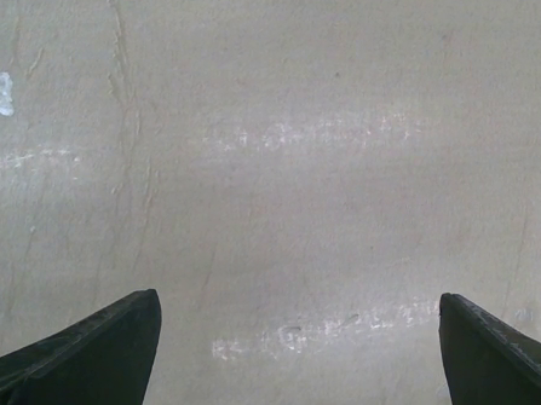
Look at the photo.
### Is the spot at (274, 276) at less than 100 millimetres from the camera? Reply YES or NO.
NO

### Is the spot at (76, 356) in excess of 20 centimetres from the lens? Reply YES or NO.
NO

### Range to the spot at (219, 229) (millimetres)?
246 millimetres

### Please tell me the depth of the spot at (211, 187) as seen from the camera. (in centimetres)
24.5 centimetres

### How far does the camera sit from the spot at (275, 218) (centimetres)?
25.0 centimetres

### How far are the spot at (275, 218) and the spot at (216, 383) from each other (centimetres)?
8.3 centimetres

